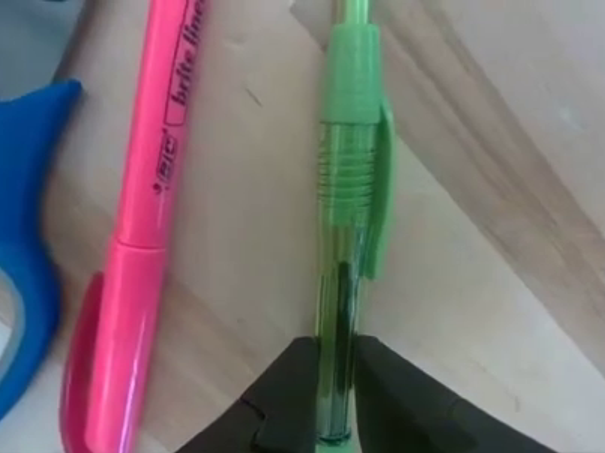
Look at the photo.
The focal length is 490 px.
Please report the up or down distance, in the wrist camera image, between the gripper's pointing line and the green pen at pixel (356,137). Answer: Looks like 2 in up.
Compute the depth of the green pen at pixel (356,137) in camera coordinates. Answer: The green pen at pixel (356,137) sits about 4 in away.
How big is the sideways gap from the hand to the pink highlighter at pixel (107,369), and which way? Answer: Best guess: 2 in left.
